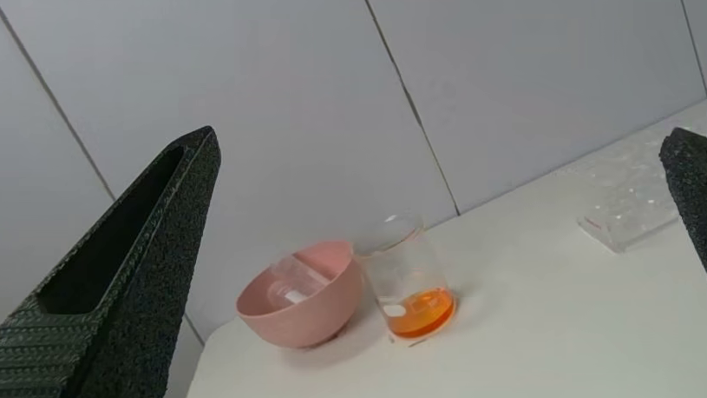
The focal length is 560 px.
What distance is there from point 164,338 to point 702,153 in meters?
0.101

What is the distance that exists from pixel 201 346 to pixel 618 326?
0.580 metres

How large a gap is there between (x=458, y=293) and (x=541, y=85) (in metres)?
0.322

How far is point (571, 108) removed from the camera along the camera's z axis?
74.5cm

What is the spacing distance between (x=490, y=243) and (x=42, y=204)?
56.7 cm

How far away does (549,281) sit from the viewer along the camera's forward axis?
1.765 ft

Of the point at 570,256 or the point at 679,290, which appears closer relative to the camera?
the point at 679,290

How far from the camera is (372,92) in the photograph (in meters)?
0.723

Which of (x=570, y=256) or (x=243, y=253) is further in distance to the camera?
(x=243, y=253)

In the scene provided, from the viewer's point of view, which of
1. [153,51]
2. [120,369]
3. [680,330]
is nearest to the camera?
[120,369]

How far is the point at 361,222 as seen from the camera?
2.563 ft

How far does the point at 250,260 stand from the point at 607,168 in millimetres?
486

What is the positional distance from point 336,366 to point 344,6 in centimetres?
42.1

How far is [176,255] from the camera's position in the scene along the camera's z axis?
0.323 feet

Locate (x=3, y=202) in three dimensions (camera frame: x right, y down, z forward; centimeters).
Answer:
(-44.1, 0.2, 74.2)

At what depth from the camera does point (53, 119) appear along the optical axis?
0.713 metres

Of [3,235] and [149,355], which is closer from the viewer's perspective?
[149,355]

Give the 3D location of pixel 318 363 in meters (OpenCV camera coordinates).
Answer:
(-0.035, 0.170, 0.601)

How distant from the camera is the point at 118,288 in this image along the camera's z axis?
0.082m

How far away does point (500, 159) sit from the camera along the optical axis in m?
0.765

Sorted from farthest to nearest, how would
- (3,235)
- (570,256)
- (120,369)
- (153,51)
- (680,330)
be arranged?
1. (3,235)
2. (153,51)
3. (570,256)
4. (680,330)
5. (120,369)

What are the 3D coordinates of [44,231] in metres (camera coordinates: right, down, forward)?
(-0.398, 0.040, 0.757)

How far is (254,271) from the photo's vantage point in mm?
792
